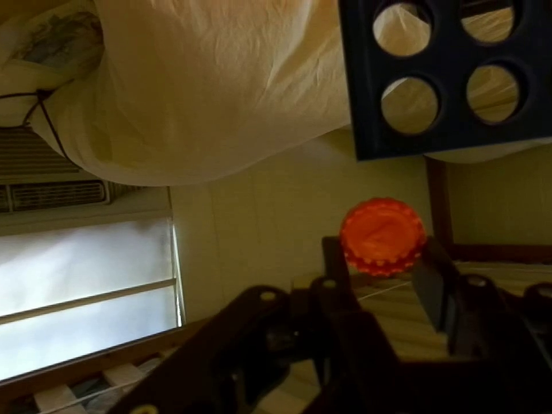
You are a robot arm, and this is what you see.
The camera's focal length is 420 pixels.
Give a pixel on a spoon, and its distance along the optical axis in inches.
I can't spot any spoon.
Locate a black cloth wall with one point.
I don't see any black cloth wall in this image.
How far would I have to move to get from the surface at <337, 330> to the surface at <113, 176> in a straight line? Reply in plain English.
Around 25 inches.
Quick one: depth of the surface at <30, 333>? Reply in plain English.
About 45 inches.
